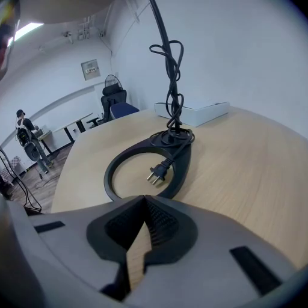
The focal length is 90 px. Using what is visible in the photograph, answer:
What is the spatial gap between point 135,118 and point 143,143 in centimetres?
32.8

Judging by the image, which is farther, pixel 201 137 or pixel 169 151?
pixel 201 137

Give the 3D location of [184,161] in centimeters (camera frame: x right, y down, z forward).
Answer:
(5.3, 1.3, 15.2)

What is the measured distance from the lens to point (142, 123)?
15.35 inches

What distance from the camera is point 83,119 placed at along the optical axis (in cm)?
207.5

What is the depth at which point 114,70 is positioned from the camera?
1846mm

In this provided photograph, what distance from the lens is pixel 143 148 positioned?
200mm

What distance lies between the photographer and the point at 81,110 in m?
1.946

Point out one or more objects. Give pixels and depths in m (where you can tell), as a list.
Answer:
- coiled cord (171, 72)
- plug (159, 173): 0.138 m

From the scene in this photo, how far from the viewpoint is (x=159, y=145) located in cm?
18.5

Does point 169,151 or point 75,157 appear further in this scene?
point 75,157

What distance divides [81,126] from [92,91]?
1.276m

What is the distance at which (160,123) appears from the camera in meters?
0.365

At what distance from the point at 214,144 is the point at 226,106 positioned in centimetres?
34.1

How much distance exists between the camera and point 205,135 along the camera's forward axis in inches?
9.59

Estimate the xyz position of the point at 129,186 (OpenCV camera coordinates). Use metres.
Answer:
(-0.040, 0.053, 0.143)

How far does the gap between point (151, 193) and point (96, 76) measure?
306.6cm

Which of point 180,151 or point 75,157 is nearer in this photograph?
point 180,151
